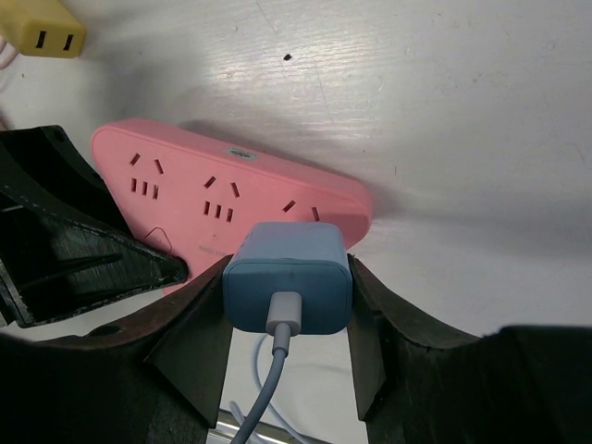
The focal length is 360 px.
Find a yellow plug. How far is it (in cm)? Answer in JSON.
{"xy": [40, 28], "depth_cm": 21.6}
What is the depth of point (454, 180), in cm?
18.0
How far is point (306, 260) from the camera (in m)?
0.115
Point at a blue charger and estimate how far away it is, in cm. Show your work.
Position in the image: (284, 256)
Opposite edges: (223, 278), (351, 278)
Size in pixels = 351 - 223 = 128 px
Real size ≈ 4.1 cm
Depth = focal length × real size / size in pixels = 360 × 4.1 / 128 = 11.5 cm
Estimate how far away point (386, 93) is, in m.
0.181
